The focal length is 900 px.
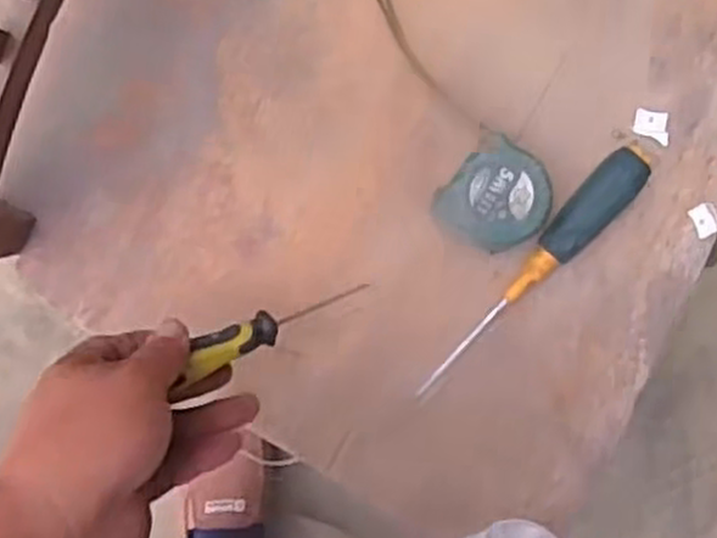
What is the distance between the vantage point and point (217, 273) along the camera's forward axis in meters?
0.60

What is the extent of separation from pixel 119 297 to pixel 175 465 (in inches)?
5.67

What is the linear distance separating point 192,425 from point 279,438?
11.1 centimetres

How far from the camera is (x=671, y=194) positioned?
58.6 cm

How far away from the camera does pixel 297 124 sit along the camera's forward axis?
58.4 centimetres

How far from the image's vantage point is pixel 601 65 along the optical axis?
1.892 ft

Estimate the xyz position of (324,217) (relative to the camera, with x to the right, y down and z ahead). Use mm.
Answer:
(-21, -34, 593)

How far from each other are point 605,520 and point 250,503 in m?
0.41

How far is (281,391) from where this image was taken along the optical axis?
0.60 m

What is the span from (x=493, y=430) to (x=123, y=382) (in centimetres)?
26.9

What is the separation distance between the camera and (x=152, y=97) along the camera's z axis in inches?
22.85

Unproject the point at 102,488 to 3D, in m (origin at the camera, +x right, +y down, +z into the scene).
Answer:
(-0.102, 0.088, 0.397)

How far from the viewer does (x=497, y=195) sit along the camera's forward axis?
556 millimetres

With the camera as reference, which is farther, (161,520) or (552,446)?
(161,520)

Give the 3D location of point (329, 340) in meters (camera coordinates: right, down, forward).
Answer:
(-0.017, 0.045, 0.601)

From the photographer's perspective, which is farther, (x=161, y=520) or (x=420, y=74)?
(x=161, y=520)

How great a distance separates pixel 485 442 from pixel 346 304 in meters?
0.13

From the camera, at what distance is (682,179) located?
584 millimetres

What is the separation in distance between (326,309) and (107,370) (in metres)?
0.19

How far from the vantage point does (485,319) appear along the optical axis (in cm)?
58.7
